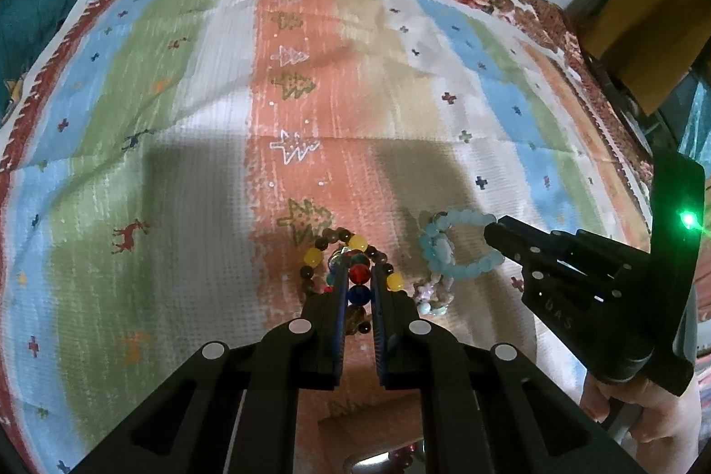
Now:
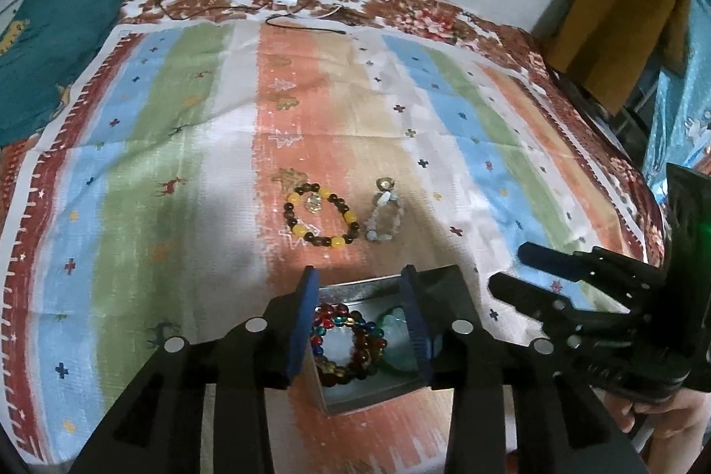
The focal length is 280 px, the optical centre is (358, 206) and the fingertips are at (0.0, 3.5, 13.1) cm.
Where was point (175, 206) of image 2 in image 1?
[138, 272]
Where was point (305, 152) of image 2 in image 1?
[326, 171]
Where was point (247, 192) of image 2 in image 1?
[240, 246]
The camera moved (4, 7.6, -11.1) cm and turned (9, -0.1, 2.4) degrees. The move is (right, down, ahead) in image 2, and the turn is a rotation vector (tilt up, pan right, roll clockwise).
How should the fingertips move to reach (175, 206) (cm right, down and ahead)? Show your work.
In image 1: (138, 272)
Lens distortion: too large to triangulate
Depth ≈ 24.9 cm
Right of the camera ≈ -19.3 cm
Down from the camera ≈ -0.1 cm
Offset = (right, down, depth) − fingertips = (-19.3, -0.1, 24.9) − (0.0, 3.5, 13.1) = (-19.3, -3.6, 11.8) cm
Between the fingers? no
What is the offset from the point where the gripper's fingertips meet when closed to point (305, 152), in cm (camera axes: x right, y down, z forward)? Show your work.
In image 1: (326, 171)
Lens distortion: small
Corrected for the turn = (326, 171) rotated by (-9, 0.1, -2.4) degrees = (326, 217)
Disparity in y = 217 − 152 = 65 px
Pixels from centre = 217 − 206 = 11 px
Depth = (focal length × move down − pixels from centre × move ahead) ÷ disparity = (280 × 7.6 − 11 × (-11.1)) ÷ 65 = (2128 − (-122.1)) ÷ 65 = 2250.1 ÷ 65 = 34.6 cm
Right of the camera ≈ -6.7 cm
Down from the camera ≈ -6.9 cm
Offset = (right, down, depth) − fingertips = (-6.7, -6.9, 34.6) − (0.0, 3.5, 13.1) = (-6.7, -10.4, 21.5) cm
Between the fingers? no
